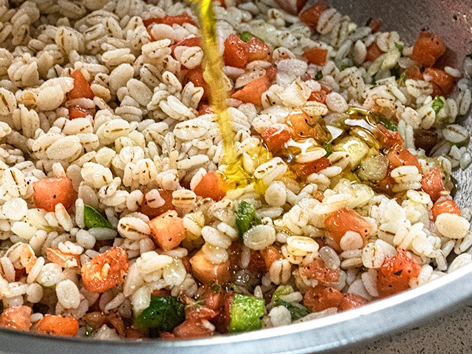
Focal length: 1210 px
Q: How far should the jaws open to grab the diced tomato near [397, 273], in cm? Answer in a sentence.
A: Side to side, the width of the diced tomato near [397, 273] is about 0.9 centimeters.
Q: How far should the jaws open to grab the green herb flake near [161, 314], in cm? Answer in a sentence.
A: Side to side, the width of the green herb flake near [161, 314] is about 1.0 centimeters.
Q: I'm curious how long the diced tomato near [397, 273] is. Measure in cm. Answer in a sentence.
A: Physically, the diced tomato near [397, 273] is about 1.3 centimeters in length.
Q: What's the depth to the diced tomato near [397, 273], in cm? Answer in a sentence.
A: The diced tomato near [397, 273] is at a depth of 31.4 centimeters.
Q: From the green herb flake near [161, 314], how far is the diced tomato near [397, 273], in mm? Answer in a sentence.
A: The 3D distance between the green herb flake near [161, 314] and the diced tomato near [397, 273] comes to 62 millimeters.
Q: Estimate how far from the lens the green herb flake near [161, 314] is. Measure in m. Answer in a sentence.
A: Relative to the camera, the green herb flake near [161, 314] sits at a depth of 0.309 meters.
